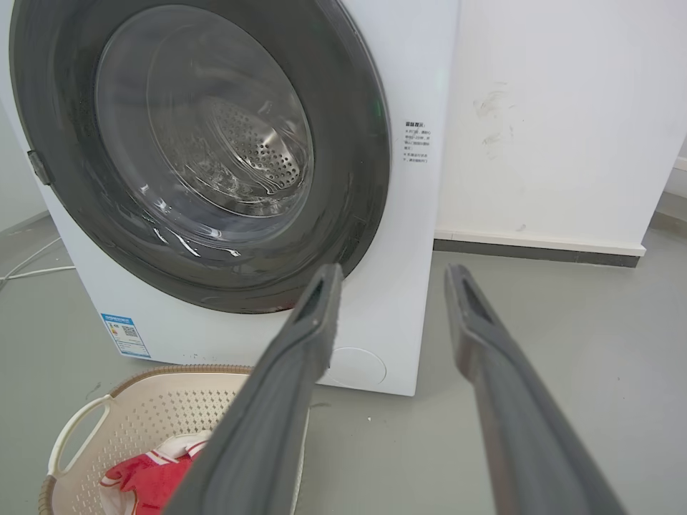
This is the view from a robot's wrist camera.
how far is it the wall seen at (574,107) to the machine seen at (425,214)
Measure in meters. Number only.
0.696
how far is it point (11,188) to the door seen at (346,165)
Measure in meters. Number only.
1.345
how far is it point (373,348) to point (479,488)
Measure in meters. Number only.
0.276
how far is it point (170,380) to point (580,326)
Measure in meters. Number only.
0.883
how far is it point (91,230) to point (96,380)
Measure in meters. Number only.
0.383
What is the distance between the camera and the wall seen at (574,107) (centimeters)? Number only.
83.5
